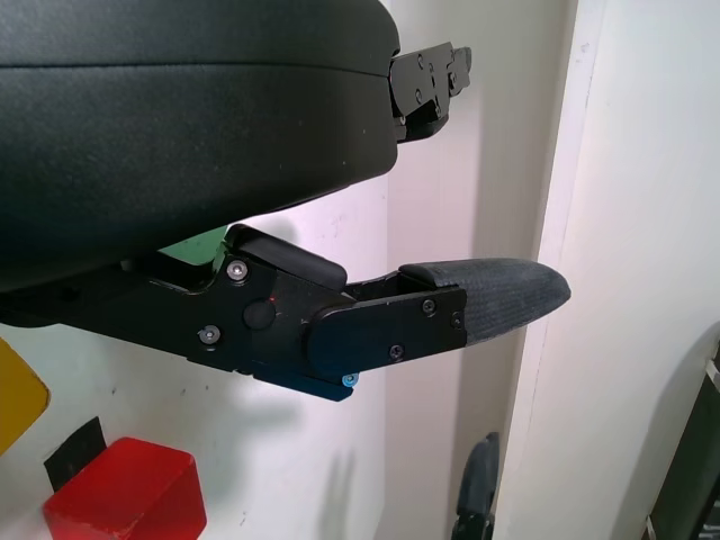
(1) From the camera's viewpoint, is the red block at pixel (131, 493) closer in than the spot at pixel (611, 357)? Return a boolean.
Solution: True
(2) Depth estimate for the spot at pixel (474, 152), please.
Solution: I'd estimate 23.7 in.
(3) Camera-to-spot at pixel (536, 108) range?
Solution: I'd say 22.0 in.
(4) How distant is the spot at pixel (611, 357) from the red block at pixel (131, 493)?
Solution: 26.4 in
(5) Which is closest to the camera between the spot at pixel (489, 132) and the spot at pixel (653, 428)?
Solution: The spot at pixel (489, 132) is nearer.
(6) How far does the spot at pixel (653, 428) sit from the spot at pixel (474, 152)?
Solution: Approximately 20.6 in.
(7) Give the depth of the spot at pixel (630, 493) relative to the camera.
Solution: It's 29.7 in away.
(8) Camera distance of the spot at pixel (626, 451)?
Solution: I'd estimate 28.5 in.
